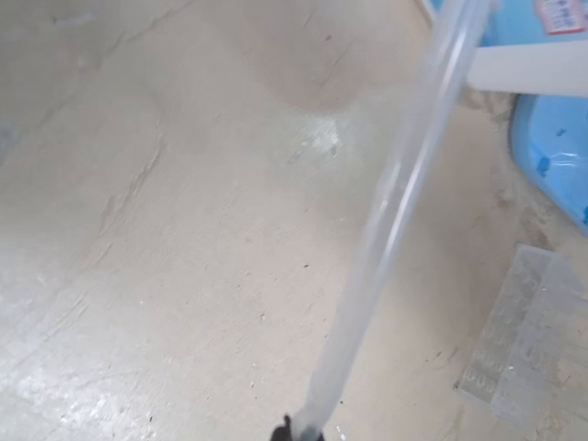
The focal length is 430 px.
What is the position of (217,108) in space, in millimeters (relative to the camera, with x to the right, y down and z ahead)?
(-36, -50, 204)

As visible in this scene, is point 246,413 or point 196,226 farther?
point 246,413

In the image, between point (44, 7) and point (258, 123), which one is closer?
point (44, 7)

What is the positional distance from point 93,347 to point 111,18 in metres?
0.13

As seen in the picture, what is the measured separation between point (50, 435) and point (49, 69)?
0.14 m

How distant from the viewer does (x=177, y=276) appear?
0.21 m

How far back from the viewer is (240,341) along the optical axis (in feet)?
0.77

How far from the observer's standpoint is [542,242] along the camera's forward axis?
40.4 cm

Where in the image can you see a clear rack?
(523, 344)

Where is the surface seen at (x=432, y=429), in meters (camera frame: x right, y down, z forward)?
(0.113, 0.159, 0.356)

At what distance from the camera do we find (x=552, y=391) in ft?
1.57

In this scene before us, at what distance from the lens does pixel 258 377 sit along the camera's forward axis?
0.25 m

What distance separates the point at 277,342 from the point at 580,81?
210 mm

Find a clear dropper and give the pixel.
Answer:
[409, 155]

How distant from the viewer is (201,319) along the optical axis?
0.22 m

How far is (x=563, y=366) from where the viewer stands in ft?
1.58

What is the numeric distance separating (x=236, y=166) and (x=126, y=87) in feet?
0.20

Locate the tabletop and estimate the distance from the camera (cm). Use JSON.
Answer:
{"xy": [9, 303], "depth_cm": 17.2}

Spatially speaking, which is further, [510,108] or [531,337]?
[531,337]

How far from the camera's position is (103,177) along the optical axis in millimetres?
182
